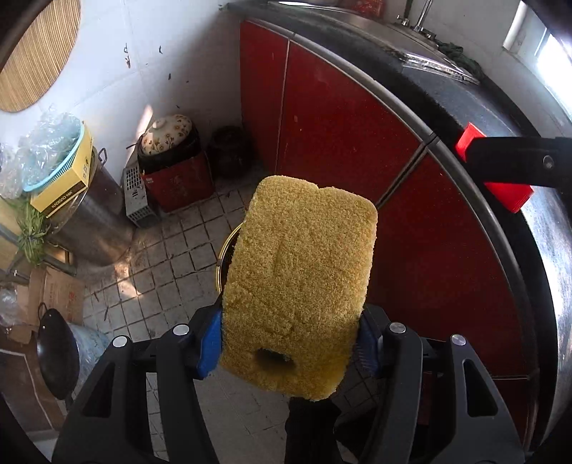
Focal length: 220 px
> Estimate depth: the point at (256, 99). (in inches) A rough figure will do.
Roughly 27 in.
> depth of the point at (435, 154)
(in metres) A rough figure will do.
Roughly 0.21 m.
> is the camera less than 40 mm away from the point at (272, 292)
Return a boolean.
False
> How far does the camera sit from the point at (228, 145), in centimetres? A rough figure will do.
Roughly 85 cm.
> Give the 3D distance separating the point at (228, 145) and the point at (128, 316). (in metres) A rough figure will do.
Roughly 0.85 m.
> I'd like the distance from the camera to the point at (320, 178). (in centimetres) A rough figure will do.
Roughly 53 cm.
